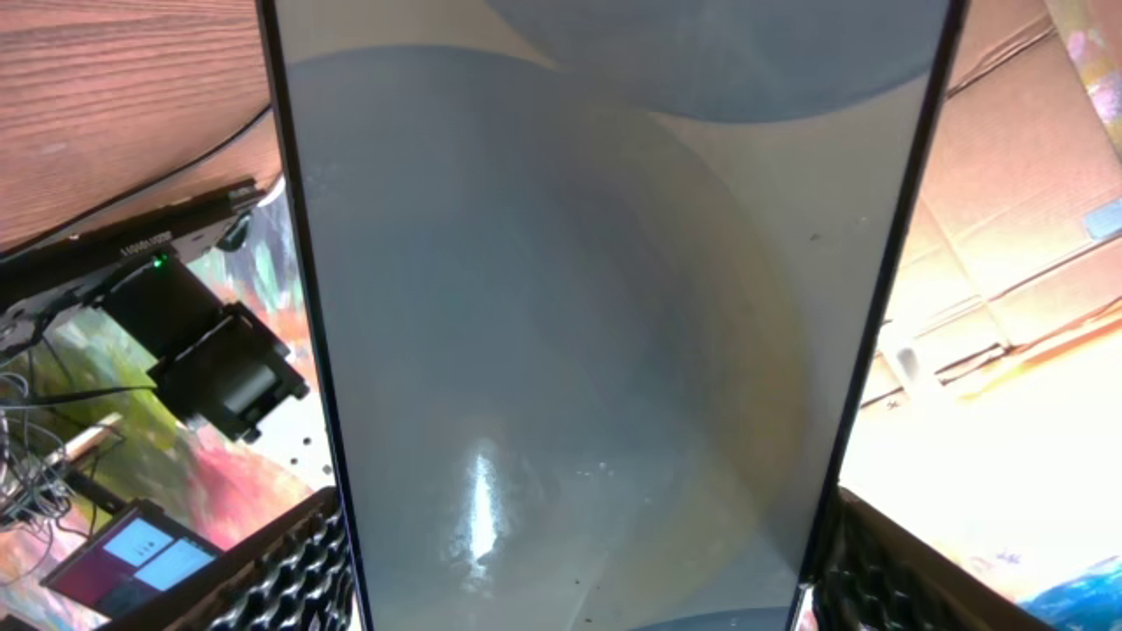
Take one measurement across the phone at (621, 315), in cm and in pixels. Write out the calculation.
Physical size ~ 7.6 cm
Opposite edges: (311, 315), (882, 315)
Apparent size = 882 - 311 = 571 px
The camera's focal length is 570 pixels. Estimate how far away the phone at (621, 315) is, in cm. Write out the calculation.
Depth = focal length * physical size / apparent size = 570 * 7.6 / 571 = 7.6 cm
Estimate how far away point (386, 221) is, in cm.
7.2
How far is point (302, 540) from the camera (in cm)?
7.6
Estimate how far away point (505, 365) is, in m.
0.079
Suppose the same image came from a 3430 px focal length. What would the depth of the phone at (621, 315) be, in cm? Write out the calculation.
Depth = focal length * physical size / apparent size = 3430 * 7.6 / 571 = 45.7 cm
